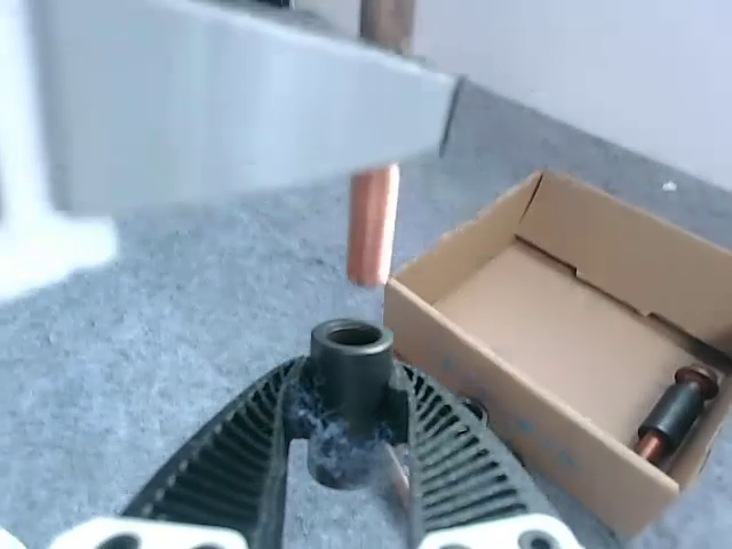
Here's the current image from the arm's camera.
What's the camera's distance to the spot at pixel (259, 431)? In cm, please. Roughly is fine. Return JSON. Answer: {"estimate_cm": 10}
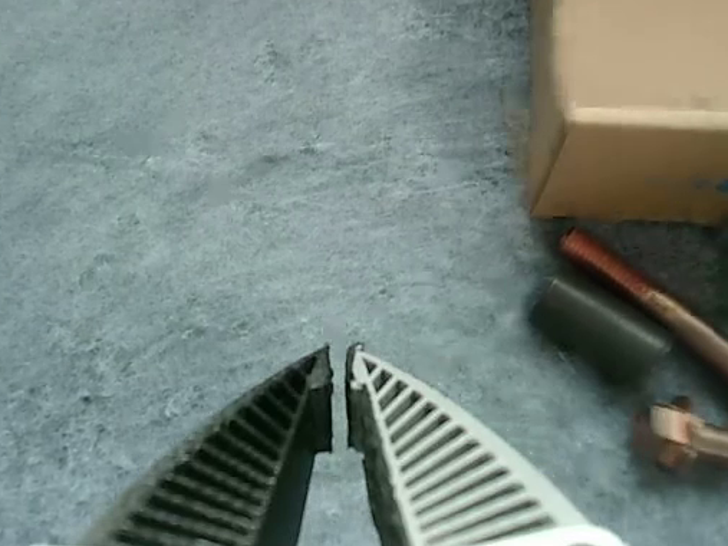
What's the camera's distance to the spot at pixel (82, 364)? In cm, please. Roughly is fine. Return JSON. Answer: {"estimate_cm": 19}
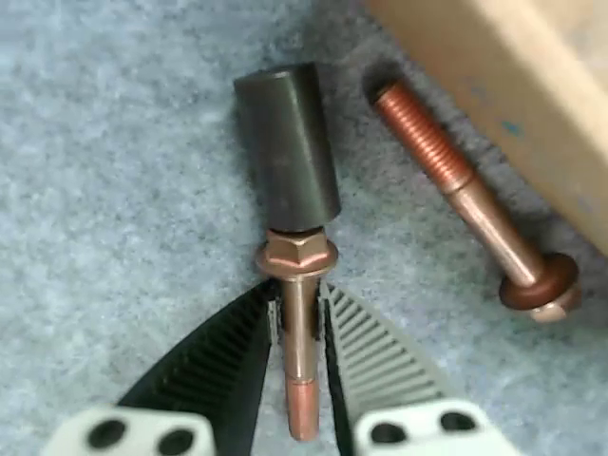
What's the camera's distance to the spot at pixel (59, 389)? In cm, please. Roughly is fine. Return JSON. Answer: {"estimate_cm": 13}
